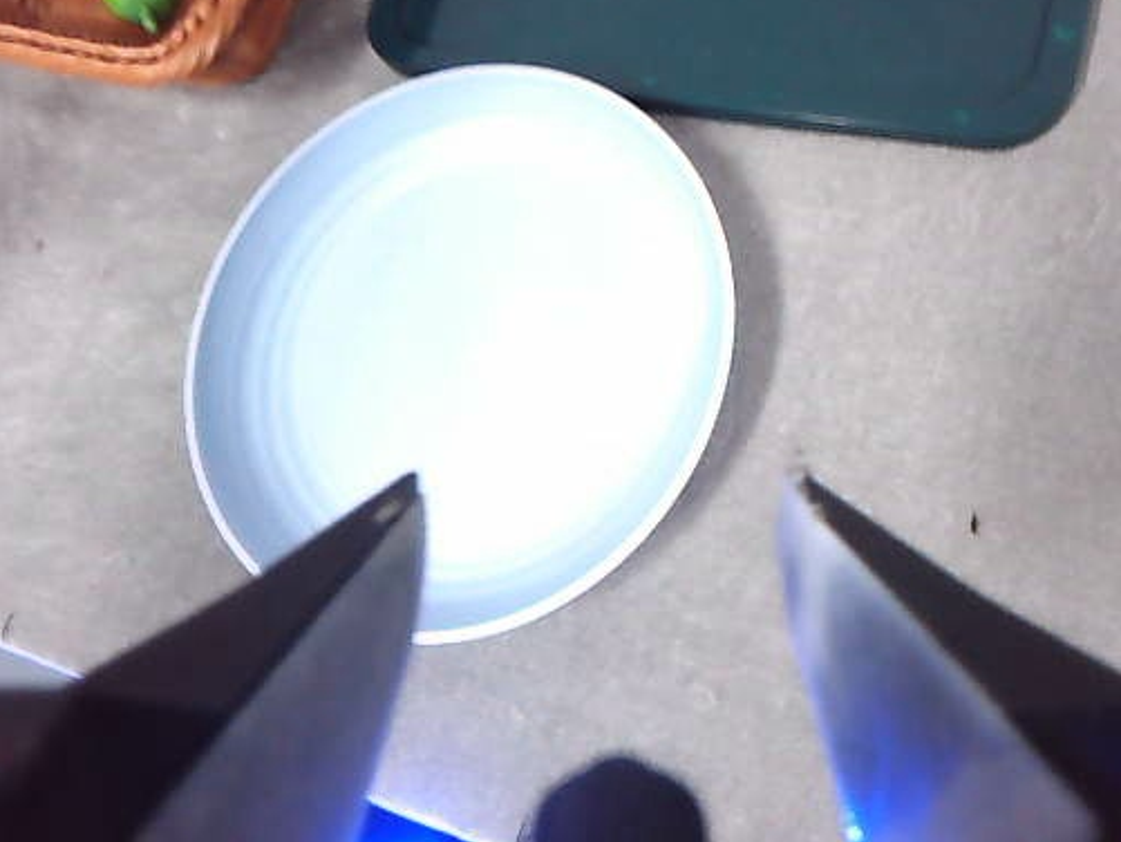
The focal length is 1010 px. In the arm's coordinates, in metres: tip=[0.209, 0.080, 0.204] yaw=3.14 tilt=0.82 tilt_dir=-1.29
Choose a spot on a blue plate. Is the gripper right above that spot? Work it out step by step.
Blue plate: pixel (464, 341)
Going straight down, the gripper lands at: (790, 661)
Error right in the picture ~ -0.107 m
Error up in the picture ~ 0.108 m
Picture right, in the arm's axes = (cos(yaw), sin(yaw)) = (cos(3.14), sin(3.14)) = (-1.000, 0.002)
Picture up, in the arm's axes = (-sin(yaw), cos(yaw)) = (-0.002, -1.000)
Move = error right * picture right + error up * picture up = -0.107 * (-1.000, 0.002) + 0.108 * (-0.002, -1.000) = (0.107, -0.108) m
Goal = tip + move = (0.209, 0.080) + (0.107, -0.108) = (0.316, -0.028) m
Distance to move = sqrt(0.107**2 + (-0.108)**2) = 0.152 m
Lined up (within 0.02 m)? 0.152 >= 0.02, so no
